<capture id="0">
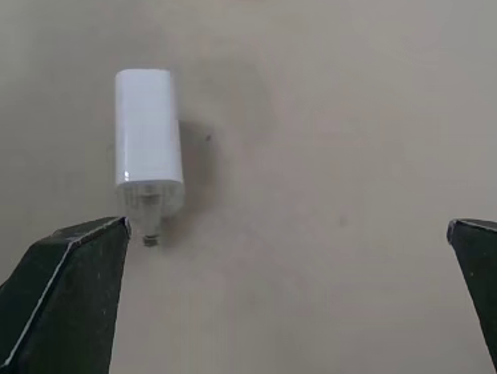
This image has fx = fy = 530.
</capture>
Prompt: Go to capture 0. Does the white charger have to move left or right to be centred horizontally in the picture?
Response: right

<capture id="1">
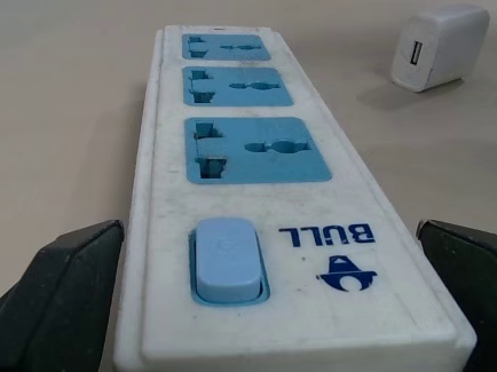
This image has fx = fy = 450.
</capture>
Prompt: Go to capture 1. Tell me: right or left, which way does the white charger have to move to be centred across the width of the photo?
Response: left

